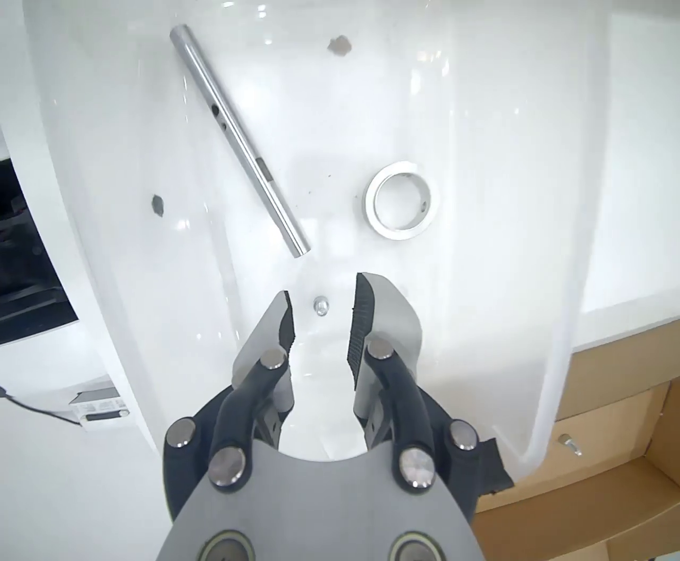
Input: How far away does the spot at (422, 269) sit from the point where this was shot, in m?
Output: It's about 0.209 m away.
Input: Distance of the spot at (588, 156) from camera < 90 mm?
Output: no
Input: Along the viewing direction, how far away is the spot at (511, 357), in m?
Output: Maybe 0.238 m.
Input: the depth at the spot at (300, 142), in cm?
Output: The spot at (300, 142) sits about 17.7 cm away.
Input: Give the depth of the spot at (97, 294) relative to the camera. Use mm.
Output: 193 mm, roughly.
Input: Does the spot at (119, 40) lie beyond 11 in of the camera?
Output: no
